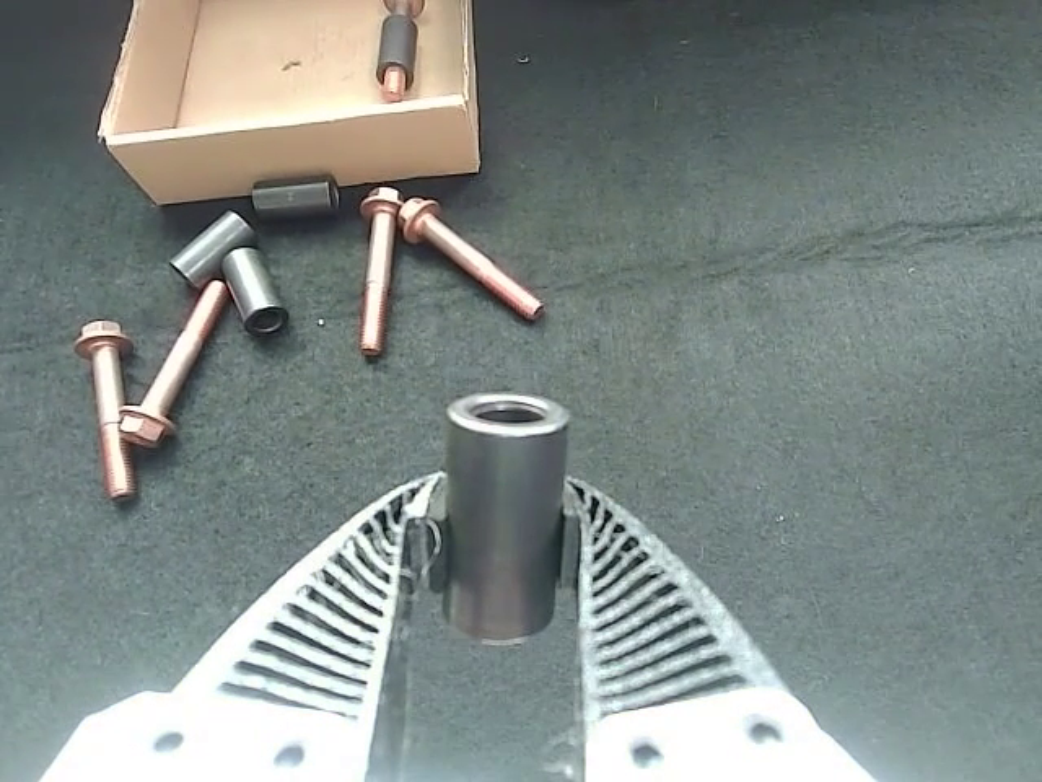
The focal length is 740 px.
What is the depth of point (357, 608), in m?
0.098
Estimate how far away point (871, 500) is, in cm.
25.7
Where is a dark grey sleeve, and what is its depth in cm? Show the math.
Position in the image: (505, 512)
Opposite edges: (500, 641), (508, 394)
Size in pixels = √((508 − 500)² + (641 − 394)²) = 247 px
Actual size ≈ 4.2 cm
Depth = focal length × actual size ÷ size in pixels = 740 × 4.2 ÷ 247 = 12.6 cm
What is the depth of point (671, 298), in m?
0.306
